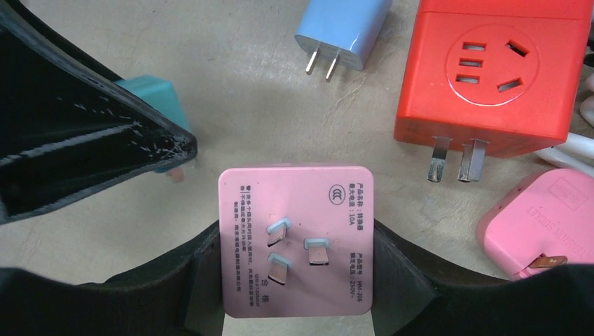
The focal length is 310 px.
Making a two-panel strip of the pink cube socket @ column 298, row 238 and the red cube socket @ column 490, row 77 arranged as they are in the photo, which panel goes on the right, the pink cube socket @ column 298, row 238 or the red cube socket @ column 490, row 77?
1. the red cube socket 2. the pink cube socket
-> 1
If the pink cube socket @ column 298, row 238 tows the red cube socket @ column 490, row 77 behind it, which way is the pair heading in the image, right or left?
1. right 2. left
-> 2
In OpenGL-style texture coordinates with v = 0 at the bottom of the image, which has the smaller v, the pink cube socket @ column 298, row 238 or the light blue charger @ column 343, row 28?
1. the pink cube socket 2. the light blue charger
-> 1
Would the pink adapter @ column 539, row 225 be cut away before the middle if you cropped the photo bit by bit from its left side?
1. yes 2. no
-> 2
